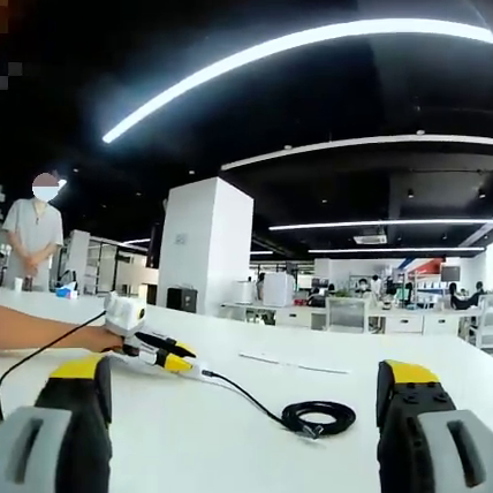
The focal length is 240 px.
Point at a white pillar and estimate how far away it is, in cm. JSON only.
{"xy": [205, 241], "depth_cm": 332.5}
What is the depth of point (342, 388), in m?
0.388
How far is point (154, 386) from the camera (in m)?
0.357
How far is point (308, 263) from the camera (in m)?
5.484
